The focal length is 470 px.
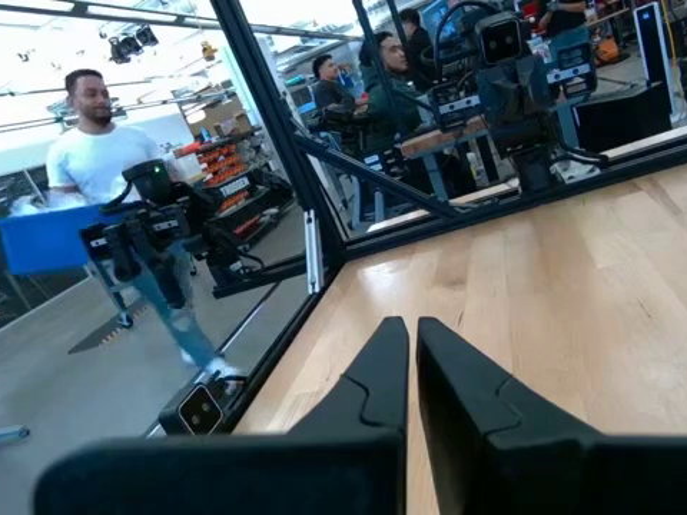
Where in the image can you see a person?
[102,136]

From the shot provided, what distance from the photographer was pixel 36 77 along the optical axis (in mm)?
5014

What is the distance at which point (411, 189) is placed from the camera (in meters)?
0.762

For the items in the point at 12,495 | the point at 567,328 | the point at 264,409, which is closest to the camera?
the point at 567,328

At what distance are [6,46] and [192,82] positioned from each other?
179.8 cm

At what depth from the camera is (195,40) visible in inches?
209.98

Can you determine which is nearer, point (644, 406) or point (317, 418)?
point (317, 418)

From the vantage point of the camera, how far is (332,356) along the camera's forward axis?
519 mm

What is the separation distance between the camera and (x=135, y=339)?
378.5 centimetres

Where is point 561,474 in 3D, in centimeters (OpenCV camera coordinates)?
(2.1, 2.1, 4.2)

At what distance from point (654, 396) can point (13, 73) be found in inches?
244.46

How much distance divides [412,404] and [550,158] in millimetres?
472

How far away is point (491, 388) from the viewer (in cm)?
6.9

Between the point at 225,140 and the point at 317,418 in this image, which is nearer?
the point at 317,418

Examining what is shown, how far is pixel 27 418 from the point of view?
3.128 meters

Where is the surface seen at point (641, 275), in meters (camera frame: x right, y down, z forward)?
(0.281, 0.017, 0.415)

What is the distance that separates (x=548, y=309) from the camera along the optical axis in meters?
0.428

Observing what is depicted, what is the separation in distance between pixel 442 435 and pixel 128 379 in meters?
3.395
